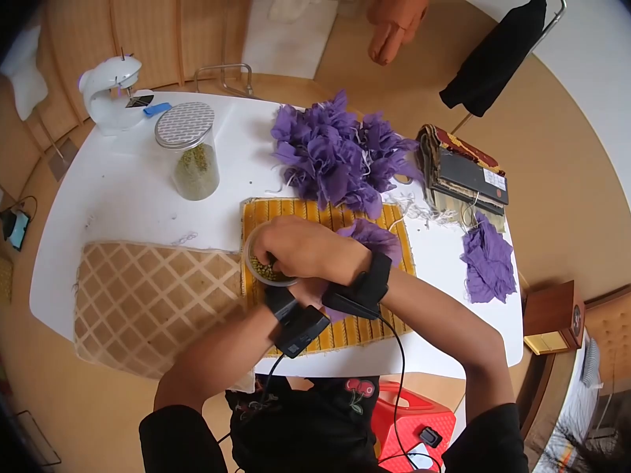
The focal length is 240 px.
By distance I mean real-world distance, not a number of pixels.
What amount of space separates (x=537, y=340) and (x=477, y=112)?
5.171 ft

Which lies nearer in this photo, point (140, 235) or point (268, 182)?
point (140, 235)

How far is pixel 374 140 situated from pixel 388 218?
159 mm

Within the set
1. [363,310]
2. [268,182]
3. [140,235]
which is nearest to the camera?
[363,310]

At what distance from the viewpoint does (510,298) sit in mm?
449

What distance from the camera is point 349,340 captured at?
351 mm

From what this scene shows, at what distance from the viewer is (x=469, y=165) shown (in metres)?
0.476

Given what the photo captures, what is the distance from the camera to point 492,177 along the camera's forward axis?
1.591 ft

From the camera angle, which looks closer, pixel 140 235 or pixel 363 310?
pixel 363 310

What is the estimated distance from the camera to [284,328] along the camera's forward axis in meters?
0.286

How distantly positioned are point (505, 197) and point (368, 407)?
0.658m

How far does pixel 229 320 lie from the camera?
1.054 feet

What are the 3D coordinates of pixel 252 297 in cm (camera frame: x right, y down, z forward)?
(-9.3, 9.1, 34.3)

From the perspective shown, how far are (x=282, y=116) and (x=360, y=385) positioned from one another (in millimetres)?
633

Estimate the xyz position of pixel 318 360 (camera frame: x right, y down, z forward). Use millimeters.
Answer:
(2, 188, 333)

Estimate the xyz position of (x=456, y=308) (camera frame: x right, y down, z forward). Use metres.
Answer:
(0.164, 0.085, 0.239)

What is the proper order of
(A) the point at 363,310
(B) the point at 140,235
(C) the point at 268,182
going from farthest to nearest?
(C) the point at 268,182 → (B) the point at 140,235 → (A) the point at 363,310

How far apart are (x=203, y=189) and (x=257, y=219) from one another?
0.349ft

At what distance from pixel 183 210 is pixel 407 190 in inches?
17.56

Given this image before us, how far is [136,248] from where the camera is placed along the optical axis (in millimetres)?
317

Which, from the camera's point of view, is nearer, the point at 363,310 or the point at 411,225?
the point at 363,310

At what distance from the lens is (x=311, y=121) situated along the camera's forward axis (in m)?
0.424

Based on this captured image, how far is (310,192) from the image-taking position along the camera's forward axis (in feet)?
1.369
